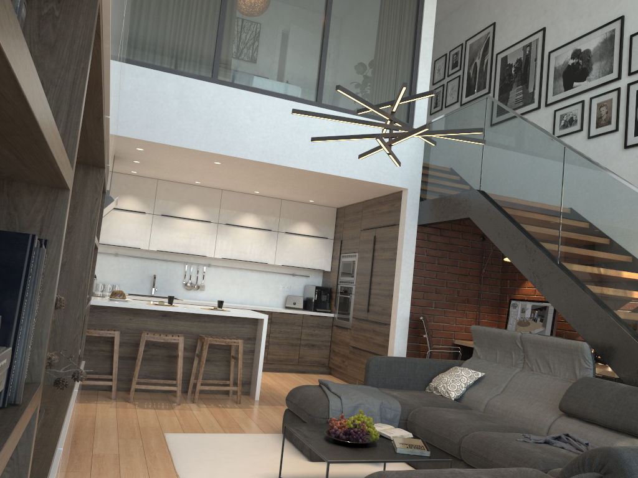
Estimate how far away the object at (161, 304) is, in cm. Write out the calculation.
Edge pixels: (146, 303), (177, 305)
True size ~ 29.9 cm
Apparent size = sqrt((177 - 146)**2 + (305 - 303)**2) = 31 px
Focal length ~ 550 px
Depth = focal length * true size / apparent size = 550 * 29.9 / 31 = 530.5 cm
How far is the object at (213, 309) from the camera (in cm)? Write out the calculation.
Edge pixels: (201, 308), (230, 310)
True size ~ 29.6 cm
Apparent size = sqrt((230 - 201)**2 + (310 - 308)**2) = 29 px
Depth = focal length * true size / apparent size = 550 * 29.6 / 29 = 561.4 cm
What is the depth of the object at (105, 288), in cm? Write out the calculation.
Edge pixels: (95, 288), (119, 286)
True size ~ 31.7 cm
Apparent size = sqrt((119 - 95)**2 + (288 - 286)**2) = 24 px
Depth = focal length * true size / apparent size = 550 * 31.7 / 24 = 726.5 cm
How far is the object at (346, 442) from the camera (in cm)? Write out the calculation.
Edge pixels: (324, 433), (375, 444)
True size ~ 28.7 cm
Apparent size = sqrt((375 - 324)**2 + (444 - 433)**2) = 52 px
Depth = focal length * true size / apparent size = 550 * 28.7 / 52 = 303.6 cm
